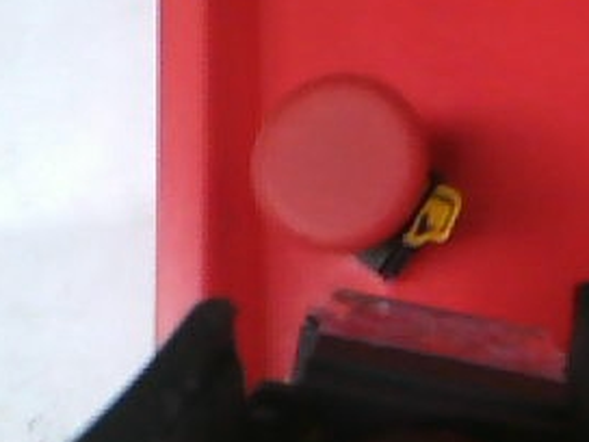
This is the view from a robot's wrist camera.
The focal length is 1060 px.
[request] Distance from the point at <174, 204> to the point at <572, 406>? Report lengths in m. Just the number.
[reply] 0.186
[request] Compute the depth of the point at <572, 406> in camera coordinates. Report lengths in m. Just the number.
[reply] 0.106
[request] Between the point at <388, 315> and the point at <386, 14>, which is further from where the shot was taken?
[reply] point at <386, 14>
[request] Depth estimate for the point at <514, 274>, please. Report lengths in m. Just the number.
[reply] 0.295
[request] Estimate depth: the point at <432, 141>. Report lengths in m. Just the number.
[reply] 0.303
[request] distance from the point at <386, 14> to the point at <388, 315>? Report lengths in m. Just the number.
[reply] 0.197
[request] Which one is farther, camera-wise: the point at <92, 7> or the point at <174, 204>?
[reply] point at <92, 7>
